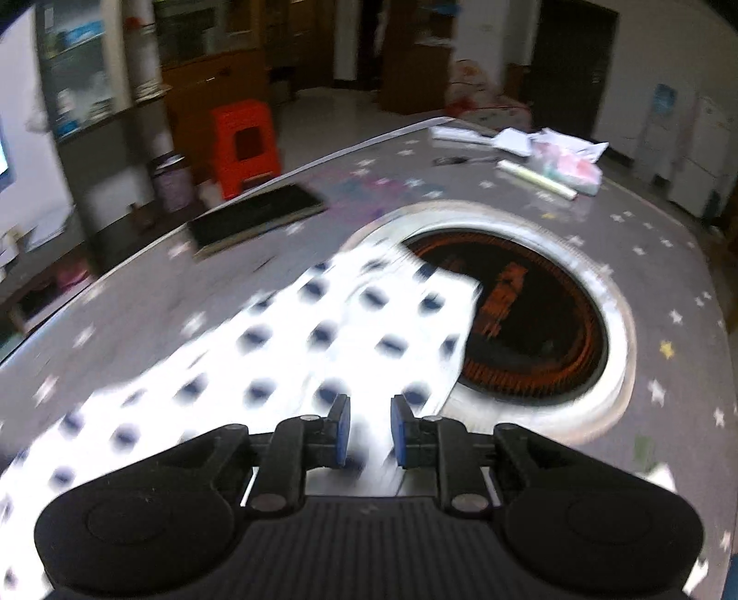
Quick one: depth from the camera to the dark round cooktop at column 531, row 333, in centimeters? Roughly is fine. 28 centimeters.
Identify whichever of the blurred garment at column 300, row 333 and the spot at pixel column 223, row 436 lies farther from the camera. The blurred garment at column 300, row 333.
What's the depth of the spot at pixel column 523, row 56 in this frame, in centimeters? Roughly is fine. 299 centimeters.
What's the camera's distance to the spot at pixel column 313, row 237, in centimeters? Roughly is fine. 35 centimeters.
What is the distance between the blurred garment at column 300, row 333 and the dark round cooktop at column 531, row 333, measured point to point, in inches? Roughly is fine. 8 inches.
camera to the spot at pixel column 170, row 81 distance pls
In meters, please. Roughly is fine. 1.26 meters.
